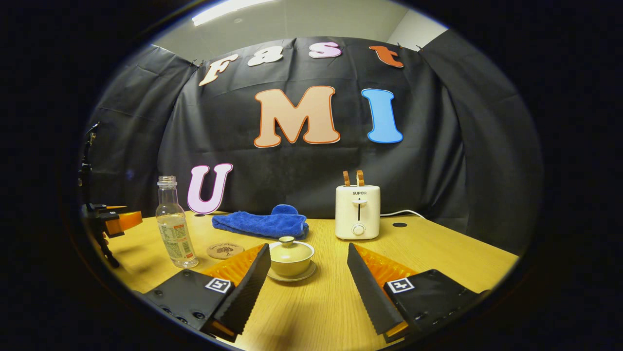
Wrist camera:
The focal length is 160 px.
(1) Range to the yellow lidded teacup at 291,257?
1. 0.117 metres 2. 0.221 metres
Solution: 2
(2) Tell me how far into the scene the folded blue towel at 263,223 sits, measured from the camera.
1. 0.505 metres 2. 0.229 metres
Solution: 1
(3) How much extra depth does pixel 264,190 have over the round coaster at 225,250?
1. 0.407 metres 2. 0.583 metres 3. 0.285 metres
Solution: 1
(4) Which lies at a shorter distance from the camera: pixel 388,108 or the white toaster at 357,210?
1. pixel 388,108 2. the white toaster at 357,210
Solution: 2
(5) Please report the distance between the lens and pixel 401,87.
1. 0.624 metres 2. 0.153 metres 3. 0.309 metres
Solution: 1
